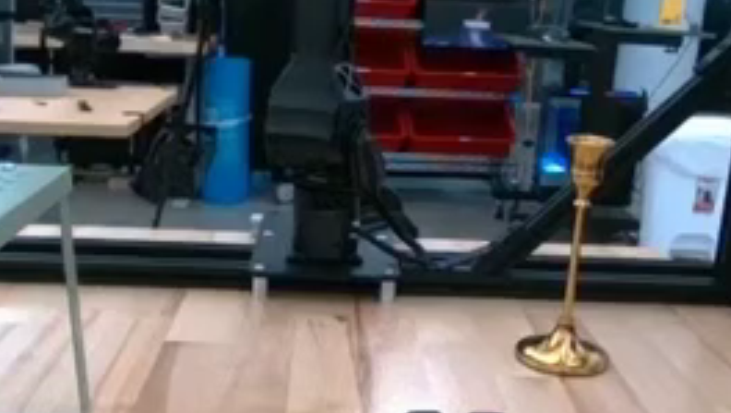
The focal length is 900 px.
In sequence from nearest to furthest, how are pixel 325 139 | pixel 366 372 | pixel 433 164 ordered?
1. pixel 366 372
2. pixel 325 139
3. pixel 433 164

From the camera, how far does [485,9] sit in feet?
11.005

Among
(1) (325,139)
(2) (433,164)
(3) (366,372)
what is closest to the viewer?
(3) (366,372)

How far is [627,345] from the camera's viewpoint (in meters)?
0.674

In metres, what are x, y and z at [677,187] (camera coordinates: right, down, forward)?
(1.146, -0.067, 3.304)

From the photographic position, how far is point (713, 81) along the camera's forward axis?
772 millimetres

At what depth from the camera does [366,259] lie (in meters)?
0.779

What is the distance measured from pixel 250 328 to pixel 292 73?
0.202 m

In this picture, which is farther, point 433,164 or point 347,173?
point 433,164

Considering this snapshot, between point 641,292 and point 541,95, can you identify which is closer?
point 641,292

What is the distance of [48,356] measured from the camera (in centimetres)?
59.7

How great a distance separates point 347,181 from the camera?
0.745 m

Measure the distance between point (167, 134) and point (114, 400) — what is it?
2.375 meters

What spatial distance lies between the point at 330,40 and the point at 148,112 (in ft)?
5.438

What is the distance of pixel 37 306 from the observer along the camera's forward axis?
0.687 meters

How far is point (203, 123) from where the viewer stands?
3129mm

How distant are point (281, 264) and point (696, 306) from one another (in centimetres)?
36.5

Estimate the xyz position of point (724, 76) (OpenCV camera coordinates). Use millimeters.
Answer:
(304, -109, 770)

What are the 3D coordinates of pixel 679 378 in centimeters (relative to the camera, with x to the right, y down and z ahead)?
(22.2, 12.1, 61.8)

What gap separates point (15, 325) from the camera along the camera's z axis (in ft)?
2.110

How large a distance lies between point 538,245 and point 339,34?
0.254 m

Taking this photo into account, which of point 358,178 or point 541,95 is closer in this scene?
point 358,178

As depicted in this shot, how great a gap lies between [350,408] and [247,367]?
0.090 meters
